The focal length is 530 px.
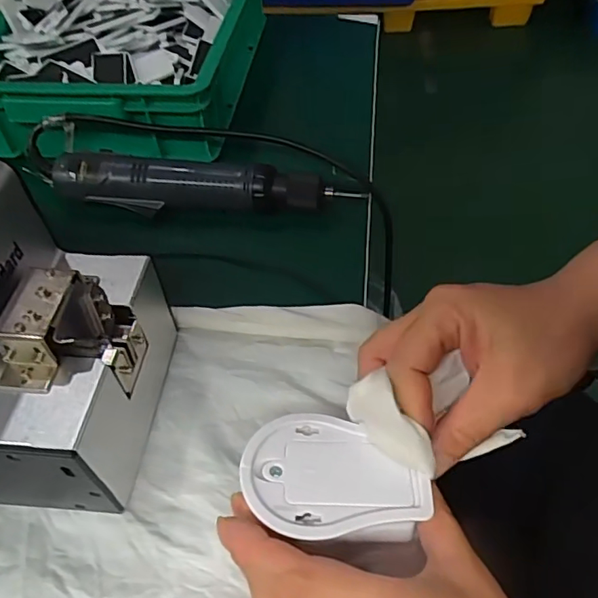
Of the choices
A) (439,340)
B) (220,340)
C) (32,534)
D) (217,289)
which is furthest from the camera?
(217,289)

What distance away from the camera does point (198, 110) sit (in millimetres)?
450

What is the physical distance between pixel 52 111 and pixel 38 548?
35.0 centimetres

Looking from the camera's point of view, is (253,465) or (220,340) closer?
(253,465)

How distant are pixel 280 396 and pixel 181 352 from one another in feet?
0.26

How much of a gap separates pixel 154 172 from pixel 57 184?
85mm

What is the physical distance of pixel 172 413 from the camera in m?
0.33

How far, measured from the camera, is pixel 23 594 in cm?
26.4

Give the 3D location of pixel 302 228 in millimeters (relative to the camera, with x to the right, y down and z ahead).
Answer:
(3, -58, 433)

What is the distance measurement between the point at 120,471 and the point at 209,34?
0.47 meters

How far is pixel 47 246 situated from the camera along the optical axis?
0.31 meters

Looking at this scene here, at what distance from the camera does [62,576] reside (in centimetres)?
26.9

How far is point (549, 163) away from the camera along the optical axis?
174.8 cm

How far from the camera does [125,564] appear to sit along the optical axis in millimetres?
275

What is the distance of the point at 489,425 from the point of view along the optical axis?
250 millimetres

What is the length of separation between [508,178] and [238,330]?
166.7cm

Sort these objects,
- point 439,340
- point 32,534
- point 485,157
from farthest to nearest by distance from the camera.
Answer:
point 485,157 > point 32,534 > point 439,340

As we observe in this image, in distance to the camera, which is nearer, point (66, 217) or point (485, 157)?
point (66, 217)

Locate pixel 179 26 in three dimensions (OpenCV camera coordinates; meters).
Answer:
(-0.129, -0.294, 0.568)

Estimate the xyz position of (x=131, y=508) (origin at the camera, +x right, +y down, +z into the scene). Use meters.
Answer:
(-0.093, 0.115, 0.290)

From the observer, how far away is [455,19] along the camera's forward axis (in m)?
1.98

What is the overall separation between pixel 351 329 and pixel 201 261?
0.456ft
